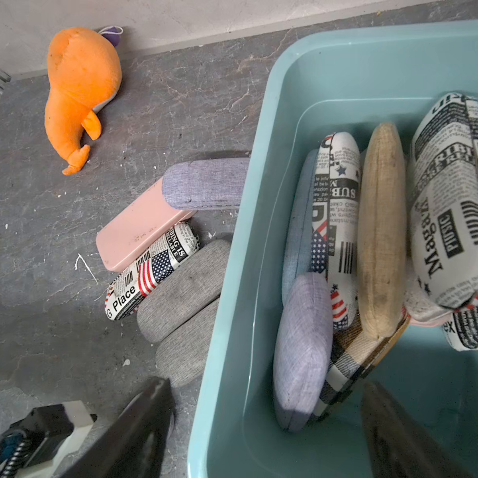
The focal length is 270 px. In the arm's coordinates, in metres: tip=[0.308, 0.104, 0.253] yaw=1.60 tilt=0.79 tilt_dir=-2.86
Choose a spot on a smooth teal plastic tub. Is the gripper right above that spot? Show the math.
Smooth teal plastic tub: at (439, 28)
Where the gripper would land: (303, 361)
Offset right in the image ≈ 0.103 m
Offset up in the image ≈ 0.201 m
Image right, in the arm's axes = (cos(yaw), sin(yaw)) = (cos(1.60), sin(1.60)) = (-0.029, 1.000)
Image up, in the arm's axes = (-sin(yaw), cos(yaw)) = (-1.000, -0.029)
Move = offset right × image right + offset up × image up = 0.103 × (-0.029, 1.000) + 0.201 × (-1.000, -0.029) = (-0.204, 0.097) m
Goal = tip + move = (0.308, 0.104) + (-0.204, 0.097) = (0.104, 0.201) m
Length of the move = √((-0.204)² + 0.097²) = 0.226 m
Lined up (within 0.02 m)? 0.226 ≥ 0.02, so no
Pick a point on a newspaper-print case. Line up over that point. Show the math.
Newspaper-print case: at (451, 206)
Where the gripper would land: (303, 361)
Offset right in the image ≈ 0.090 m
Offset up in the image ≈ 0.081 m
Image right, in the arm's axes = (cos(yaw), sin(yaw)) = (cos(1.60), sin(1.60)) = (-0.029, 1.000)
Image up, in the arm's axes = (-sin(yaw), cos(yaw)) = (-1.000, -0.029)
Move = offset right × image right + offset up × image up = 0.090 × (-0.029, 1.000) + 0.081 × (-1.000, -0.029) = (-0.084, 0.088) m
Goal = tip + move = (0.308, 0.104) + (-0.084, 0.088) = (0.224, 0.192) m
Length of the move = √((-0.084)² + 0.088²) = 0.122 m
Lined up before the move (within 0.02 m)? 0.122 ≥ 0.02, so no
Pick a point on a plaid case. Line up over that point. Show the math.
Plaid case: at (349, 364)
Where the gripper would land: (303, 361)
Offset right in the image ≈ 0.030 m
Offset up in the image ≈ -0.011 m
Image right, in the arm's axes = (cos(yaw), sin(yaw)) = (cos(1.60), sin(1.60)) = (-0.029, 1.000)
Image up, in the arm's axes = (-sin(yaw), cos(yaw)) = (-1.000, -0.029)
Move = offset right × image right + offset up × image up = 0.030 × (-0.029, 1.000) + (-0.011) × (-1.000, -0.029) = (0.010, 0.030) m
Goal = tip + move = (0.308, 0.104) + (0.010, 0.030) = (0.318, 0.134) m
Length of the move = √(0.010² + 0.030²) = 0.032 m
Lined up before the move (within 0.02 m)? 0.032 ≥ 0.02, so no
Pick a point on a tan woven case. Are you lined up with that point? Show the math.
Tan woven case: at (381, 232)
Where the gripper would land: (303, 361)
Offset right in the image ≈ 0.057 m
Offset up in the image ≈ 0.079 m
Image right, in the arm's axes = (cos(yaw), sin(yaw)) = (cos(1.60), sin(1.60)) = (-0.029, 1.000)
Image up, in the arm's axes = (-sin(yaw), cos(yaw)) = (-1.000, -0.029)
Move = offset right × image right + offset up × image up = 0.057 × (-0.029, 1.000) + 0.079 × (-1.000, -0.029) = (-0.081, 0.055) m
Goal = tip + move = (0.308, 0.104) + (-0.081, 0.055) = (0.227, 0.159) m
Length of the move = √((-0.081)² + 0.055²) = 0.098 m
Lined up (within 0.02 m)? 0.098 ≥ 0.02, so no
